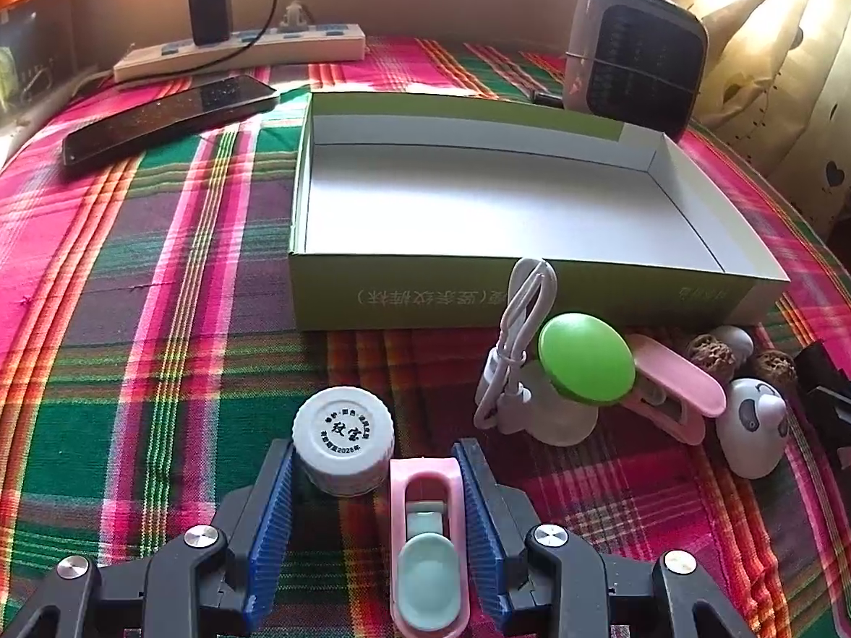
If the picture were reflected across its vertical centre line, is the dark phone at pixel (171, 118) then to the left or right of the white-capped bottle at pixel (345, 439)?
right
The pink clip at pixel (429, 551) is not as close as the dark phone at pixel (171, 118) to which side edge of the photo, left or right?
left
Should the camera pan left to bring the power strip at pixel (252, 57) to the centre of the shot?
yes
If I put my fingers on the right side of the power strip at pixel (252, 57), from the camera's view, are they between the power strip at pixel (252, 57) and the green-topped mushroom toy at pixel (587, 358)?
yes
